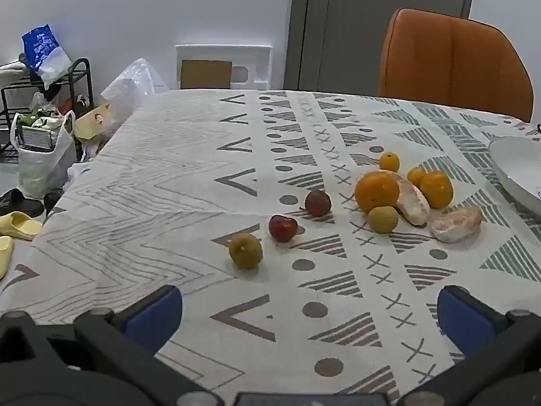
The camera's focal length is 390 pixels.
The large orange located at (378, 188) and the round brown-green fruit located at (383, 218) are 32 millimetres apart.
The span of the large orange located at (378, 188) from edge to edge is 44 millimetres.
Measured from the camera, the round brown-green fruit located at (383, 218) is 352 millimetres away.
